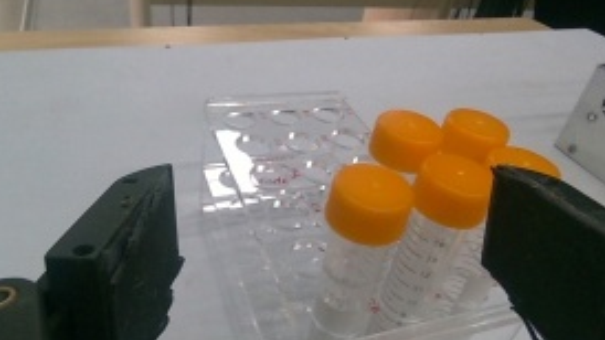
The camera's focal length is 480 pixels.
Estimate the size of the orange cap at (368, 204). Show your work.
Real size ≈ 2.1 cm
Opposite edges: (356, 242), (381, 166)
Size in the image = √((381 − 356)² + (242 − 166)²) = 80 px
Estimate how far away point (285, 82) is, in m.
0.43
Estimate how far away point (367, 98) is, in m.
0.43
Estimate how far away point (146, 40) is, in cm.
52.0
